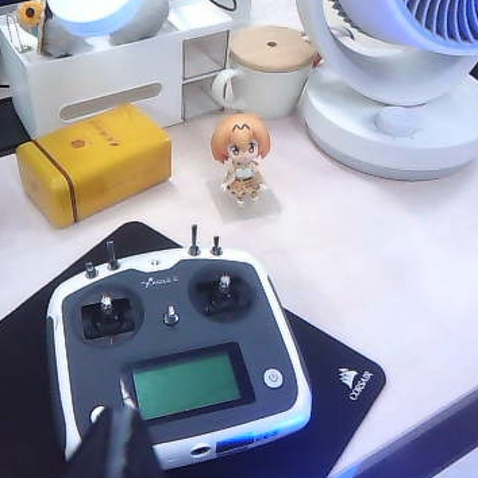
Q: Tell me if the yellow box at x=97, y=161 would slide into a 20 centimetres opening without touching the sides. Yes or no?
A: Yes.
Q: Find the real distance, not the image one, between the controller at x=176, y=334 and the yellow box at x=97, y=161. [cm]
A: 20.8 centimetres.
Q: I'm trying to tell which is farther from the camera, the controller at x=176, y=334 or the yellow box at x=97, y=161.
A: The yellow box.
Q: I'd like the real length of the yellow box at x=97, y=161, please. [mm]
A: 153 millimetres.
